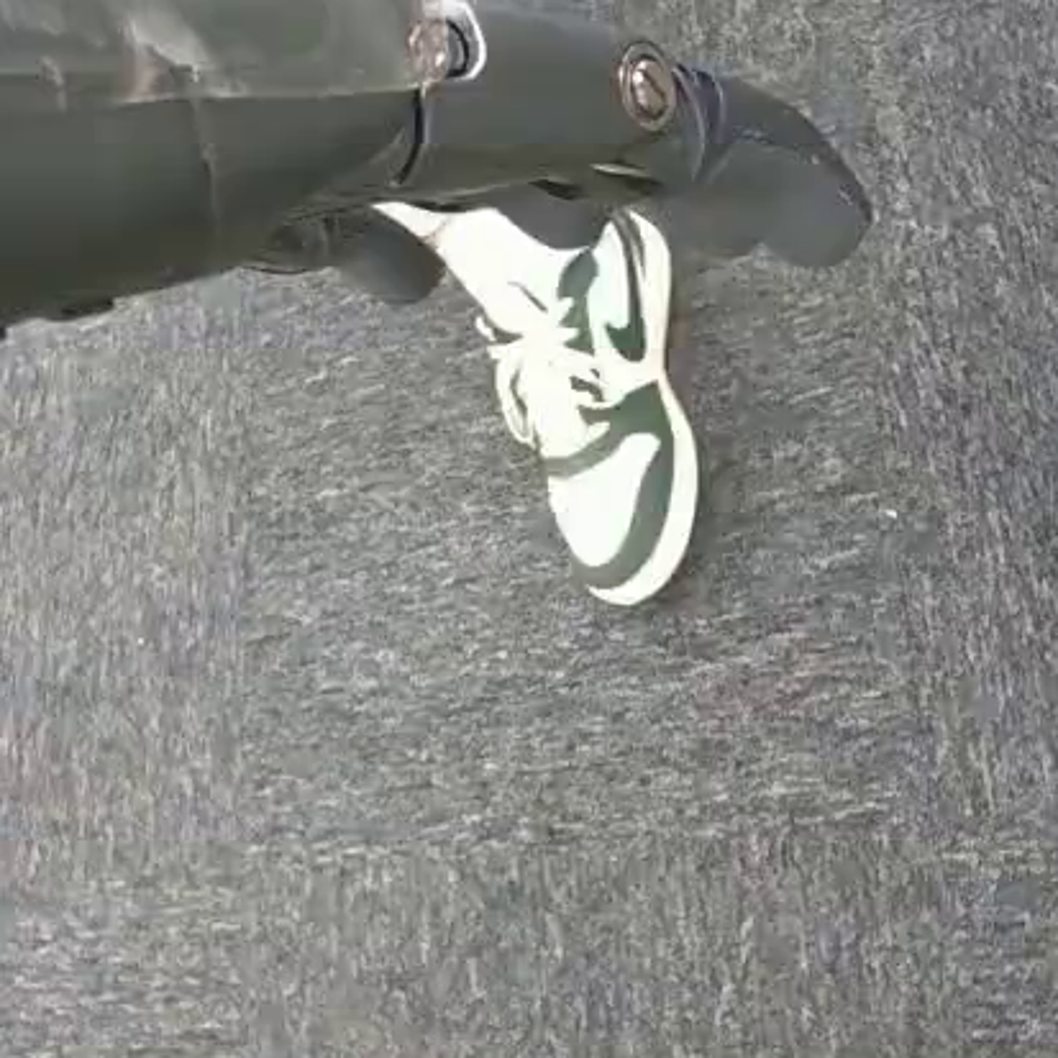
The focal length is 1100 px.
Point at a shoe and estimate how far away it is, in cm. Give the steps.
Pixel: (577, 301)
Edge pixels: (502, 408), (669, 318)
Apparent size = √((669 - 502)² + (408 - 318)²) = 190 px
Real size ≈ 10.8 cm
Depth = focal length × real size / apparent size = 1100 × 10.8 / 190 = 62.5 cm
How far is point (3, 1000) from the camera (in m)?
0.828
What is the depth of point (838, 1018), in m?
0.534
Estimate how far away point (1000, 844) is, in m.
0.513
